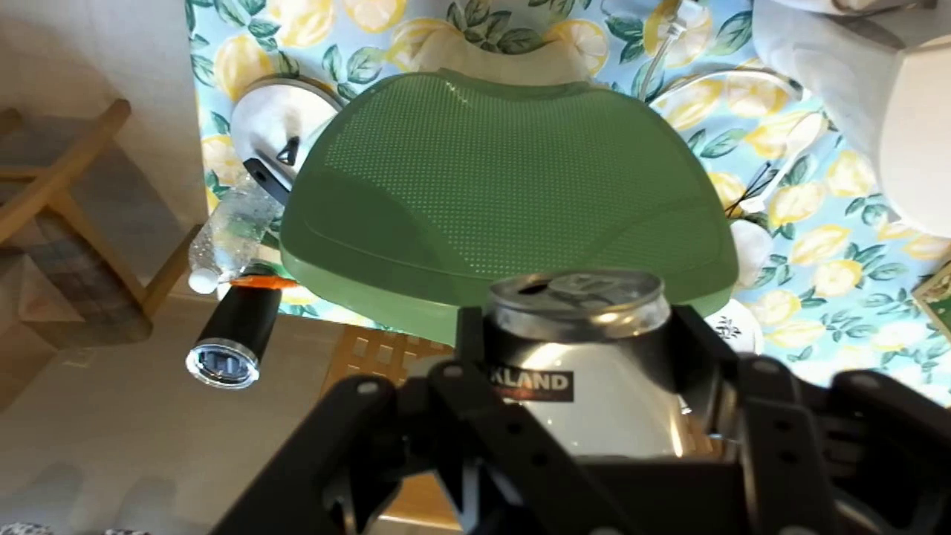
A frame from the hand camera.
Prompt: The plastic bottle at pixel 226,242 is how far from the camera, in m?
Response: I'd estimate 0.650 metres.

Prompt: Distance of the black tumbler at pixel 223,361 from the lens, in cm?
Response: Estimated at 73.2 centimetres.

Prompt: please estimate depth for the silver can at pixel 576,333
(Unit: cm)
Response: About 13.7 centimetres from the camera.

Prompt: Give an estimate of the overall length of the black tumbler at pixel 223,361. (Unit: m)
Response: Roughly 0.146 metres at its longest.

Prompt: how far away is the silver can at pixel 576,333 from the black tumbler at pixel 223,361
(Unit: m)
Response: I'd say 0.708 metres.

